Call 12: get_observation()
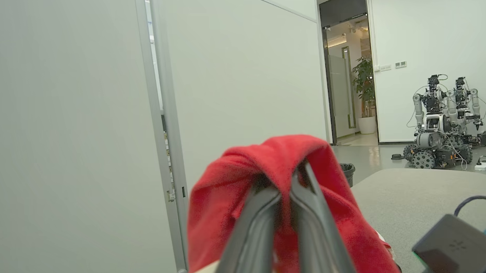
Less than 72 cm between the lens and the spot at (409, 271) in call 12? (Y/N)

Y

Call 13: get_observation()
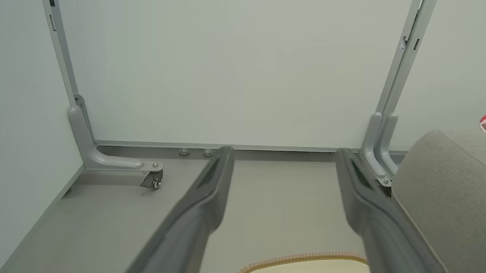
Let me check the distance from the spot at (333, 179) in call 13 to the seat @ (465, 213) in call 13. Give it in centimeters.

approximately 47 cm

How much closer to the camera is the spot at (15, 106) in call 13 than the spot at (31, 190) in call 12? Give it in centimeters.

9 cm

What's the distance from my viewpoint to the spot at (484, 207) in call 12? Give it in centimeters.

approximately 64 cm

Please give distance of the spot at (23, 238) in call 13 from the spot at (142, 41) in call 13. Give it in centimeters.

approximately 53 cm

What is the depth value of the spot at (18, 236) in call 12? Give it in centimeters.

approximately 59 cm

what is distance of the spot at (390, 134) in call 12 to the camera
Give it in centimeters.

approximately 365 cm

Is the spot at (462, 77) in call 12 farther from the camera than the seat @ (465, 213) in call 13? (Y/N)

Y

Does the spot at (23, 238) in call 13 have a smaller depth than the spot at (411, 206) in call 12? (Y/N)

Y

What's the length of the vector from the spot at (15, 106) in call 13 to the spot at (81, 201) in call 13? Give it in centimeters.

approximately 36 cm

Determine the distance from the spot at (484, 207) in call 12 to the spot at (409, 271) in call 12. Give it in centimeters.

approximately 42 cm

